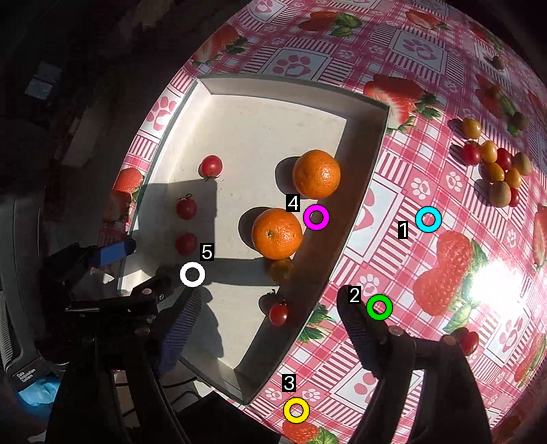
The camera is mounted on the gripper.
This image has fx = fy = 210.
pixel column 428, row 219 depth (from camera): 0.14 metres.
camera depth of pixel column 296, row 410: 0.17 metres.
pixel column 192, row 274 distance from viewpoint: 0.21 metres.
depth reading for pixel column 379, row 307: 0.15 metres.
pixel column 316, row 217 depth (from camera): 0.17 metres.
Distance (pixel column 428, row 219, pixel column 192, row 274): 0.23 metres.
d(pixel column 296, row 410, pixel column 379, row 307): 0.15 metres.
